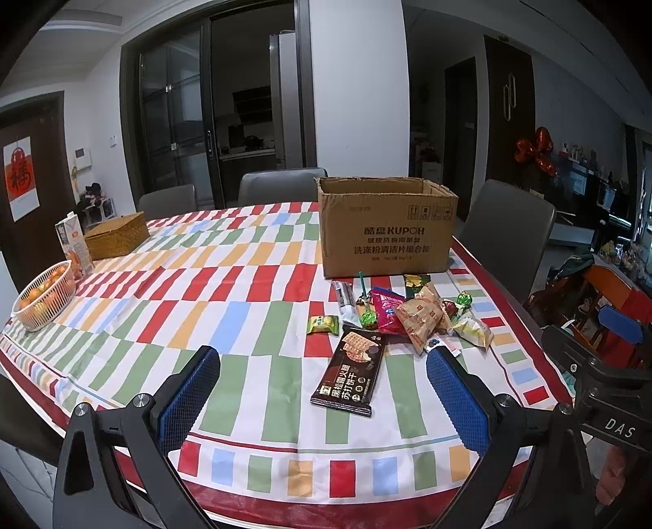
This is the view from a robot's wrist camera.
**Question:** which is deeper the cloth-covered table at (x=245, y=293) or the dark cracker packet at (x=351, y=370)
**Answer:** the cloth-covered table

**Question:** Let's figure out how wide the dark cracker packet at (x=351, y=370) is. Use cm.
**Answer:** 5.6 cm

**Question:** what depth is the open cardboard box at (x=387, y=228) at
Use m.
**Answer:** 0.384 m

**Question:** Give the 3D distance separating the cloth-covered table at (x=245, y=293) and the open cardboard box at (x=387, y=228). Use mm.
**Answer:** 259 mm

